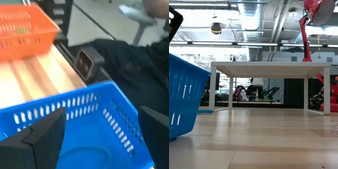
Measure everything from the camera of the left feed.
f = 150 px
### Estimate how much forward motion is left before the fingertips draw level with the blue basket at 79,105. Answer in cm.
9.2

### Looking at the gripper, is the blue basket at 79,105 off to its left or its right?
left

